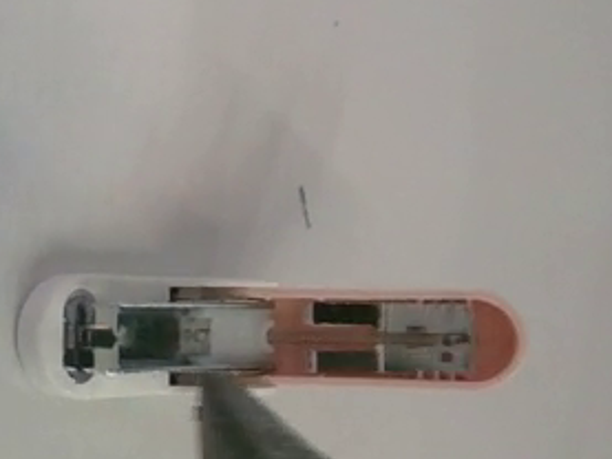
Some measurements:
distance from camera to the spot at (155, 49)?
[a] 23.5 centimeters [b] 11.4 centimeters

[a]

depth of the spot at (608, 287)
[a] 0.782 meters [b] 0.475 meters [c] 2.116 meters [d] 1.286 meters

[b]

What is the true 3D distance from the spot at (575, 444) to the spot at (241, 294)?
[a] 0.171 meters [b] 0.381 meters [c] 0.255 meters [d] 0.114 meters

[c]

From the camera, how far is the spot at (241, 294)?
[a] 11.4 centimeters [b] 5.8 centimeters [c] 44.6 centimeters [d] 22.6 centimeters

[d]

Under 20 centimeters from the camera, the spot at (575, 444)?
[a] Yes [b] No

[b]

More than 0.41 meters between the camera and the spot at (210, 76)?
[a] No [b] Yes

[a]

